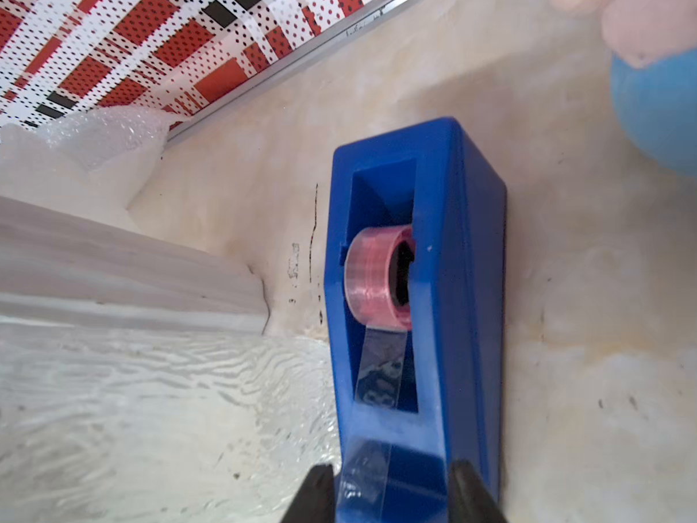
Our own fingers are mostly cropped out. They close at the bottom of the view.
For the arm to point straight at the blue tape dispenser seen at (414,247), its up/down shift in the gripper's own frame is 36 mm up.
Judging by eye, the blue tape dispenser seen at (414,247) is 136 mm from the camera.
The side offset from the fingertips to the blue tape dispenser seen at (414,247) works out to 9 mm to the right.
